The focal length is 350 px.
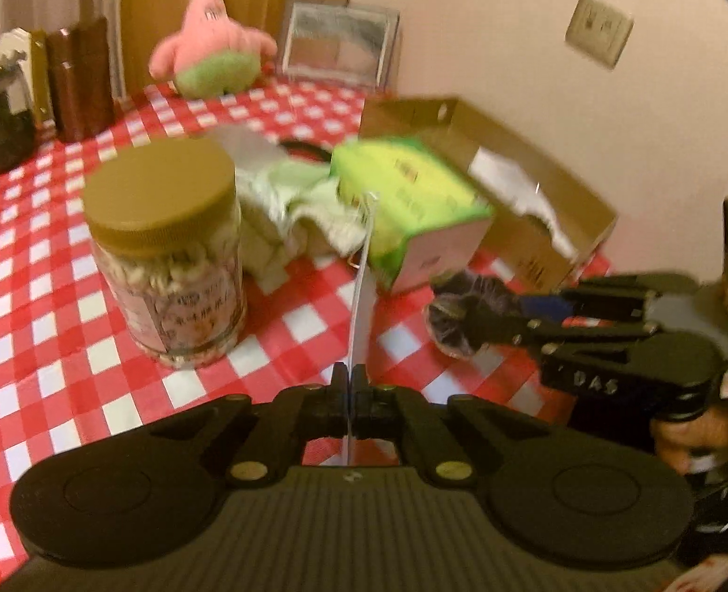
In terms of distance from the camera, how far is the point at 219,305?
0.210m

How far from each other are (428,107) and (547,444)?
0.557 m

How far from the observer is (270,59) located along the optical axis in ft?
1.778

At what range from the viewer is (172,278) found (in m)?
0.170

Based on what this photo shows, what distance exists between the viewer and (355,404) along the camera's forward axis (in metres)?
0.105

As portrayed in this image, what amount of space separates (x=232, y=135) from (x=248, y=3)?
473 millimetres

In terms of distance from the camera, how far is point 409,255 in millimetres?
269

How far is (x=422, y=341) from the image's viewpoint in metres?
0.291

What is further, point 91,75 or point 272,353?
point 91,75

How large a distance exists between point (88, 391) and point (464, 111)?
645 millimetres

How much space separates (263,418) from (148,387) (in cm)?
19.6

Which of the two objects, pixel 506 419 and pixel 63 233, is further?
pixel 63 233

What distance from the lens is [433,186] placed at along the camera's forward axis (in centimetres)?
28.2

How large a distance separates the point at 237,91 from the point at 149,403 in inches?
21.07

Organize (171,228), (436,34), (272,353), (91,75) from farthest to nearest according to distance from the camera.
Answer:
(436,34), (91,75), (272,353), (171,228)

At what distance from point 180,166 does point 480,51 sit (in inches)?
20.99

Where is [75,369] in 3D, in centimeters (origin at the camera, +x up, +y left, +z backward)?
(-6.1, 22.8, -20.3)

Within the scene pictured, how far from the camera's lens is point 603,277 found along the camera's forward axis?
192mm

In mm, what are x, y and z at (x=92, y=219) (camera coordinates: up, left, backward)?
(38, 136, -133)

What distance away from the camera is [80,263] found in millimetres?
260

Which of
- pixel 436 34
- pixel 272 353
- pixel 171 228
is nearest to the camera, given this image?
pixel 171 228

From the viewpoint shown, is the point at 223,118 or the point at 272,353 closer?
the point at 272,353

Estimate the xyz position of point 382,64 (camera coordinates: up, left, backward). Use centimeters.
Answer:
(44.4, -4.0, -56.7)
